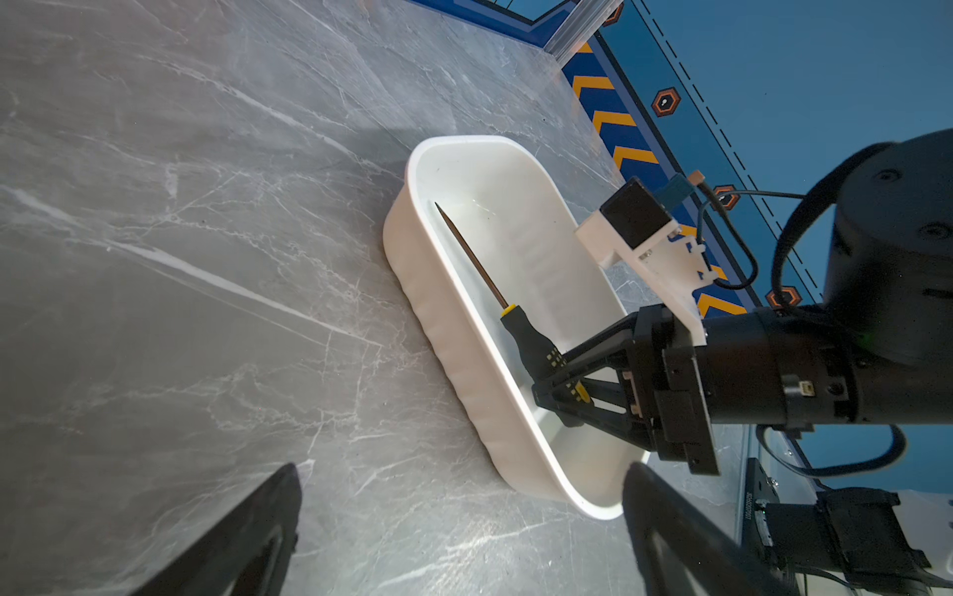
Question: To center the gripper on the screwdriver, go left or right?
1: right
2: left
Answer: 1

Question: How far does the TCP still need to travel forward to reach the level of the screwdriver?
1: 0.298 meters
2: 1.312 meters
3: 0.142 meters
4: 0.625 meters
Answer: 3

